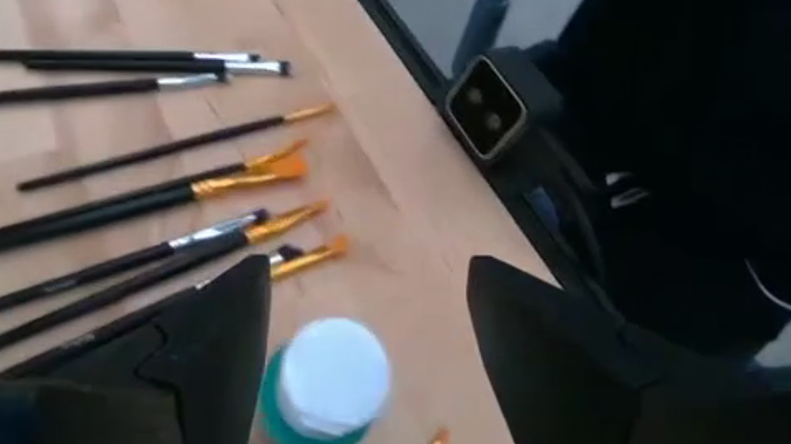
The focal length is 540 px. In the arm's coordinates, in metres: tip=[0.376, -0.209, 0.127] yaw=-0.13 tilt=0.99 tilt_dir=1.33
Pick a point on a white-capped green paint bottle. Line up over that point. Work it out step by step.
White-capped green paint bottle: at (320, 388)
Where the gripper would land: (344, 339)
Offset right in the picture ~ -0.006 m
Offset up in the picture ~ -0.012 m
Picture right, in the arm's axes = (cos(yaw), sin(yaw)) = (cos(-0.13), sin(-0.13)) = (0.992, -0.130)
Picture up, in the arm's axes = (-sin(yaw), cos(yaw)) = (0.130, 0.992)
Move = offset right * picture right + offset up * picture up = -0.006 * (0.992, -0.130) + (-0.012) * (0.130, 0.992) = (-0.008, -0.011) m
Target = tip + move = (0.376, -0.209) + (-0.008, -0.011) = (0.368, -0.220) m
Length of the move = sqrt((-0.008)**2 + (-0.011)**2) = 0.014 m
Lined up before moving (within 0.02 m)? 0.014 < 0.02, so yes
